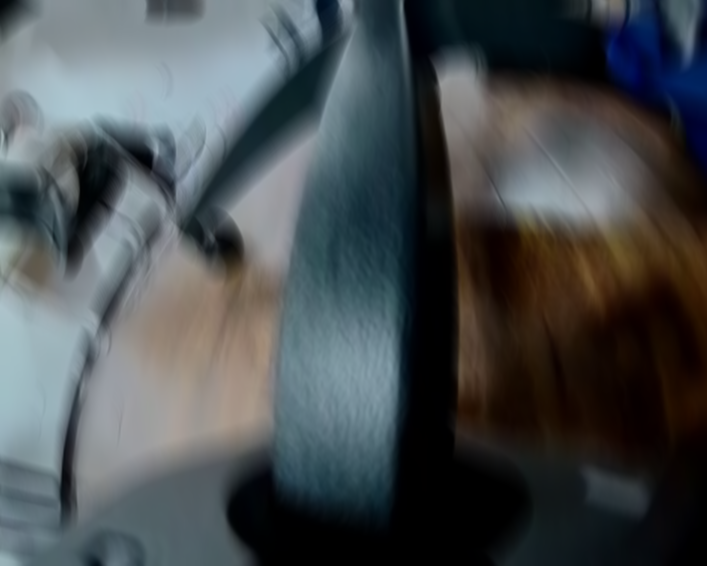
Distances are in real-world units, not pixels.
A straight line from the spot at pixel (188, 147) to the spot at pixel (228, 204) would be 94.5 centimetres long.
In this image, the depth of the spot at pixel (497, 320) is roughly 12.4 centimetres.
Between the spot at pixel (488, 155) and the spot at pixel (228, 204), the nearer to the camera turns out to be the spot at pixel (488, 155).
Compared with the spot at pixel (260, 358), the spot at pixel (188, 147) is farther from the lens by 81.5 centimetres.
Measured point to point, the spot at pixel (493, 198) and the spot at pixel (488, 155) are 7.5 centimetres apart.
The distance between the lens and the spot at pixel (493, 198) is 17.3 centimetres.
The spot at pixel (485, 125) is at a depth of 23.8 centimetres.
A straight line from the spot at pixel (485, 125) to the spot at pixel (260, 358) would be 38.1 centimetres long.
